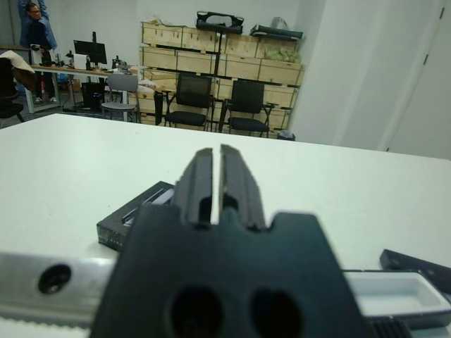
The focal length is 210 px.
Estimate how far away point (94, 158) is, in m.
0.402
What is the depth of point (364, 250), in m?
0.256
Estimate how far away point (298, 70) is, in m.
2.088
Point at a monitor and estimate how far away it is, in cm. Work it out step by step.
Pixel: (93, 49)
Endpoints: (74, 50), (105, 53)
Apparent size = √((105 - 74)² + (53 - 50)²) = 31 px
Actual size ≈ 39.5 cm
Depth = focal length · actual size / apparent size = 210 · 39.5 / 31 = 267.6 cm
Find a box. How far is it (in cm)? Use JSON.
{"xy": [113, 228], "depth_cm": 20.8}
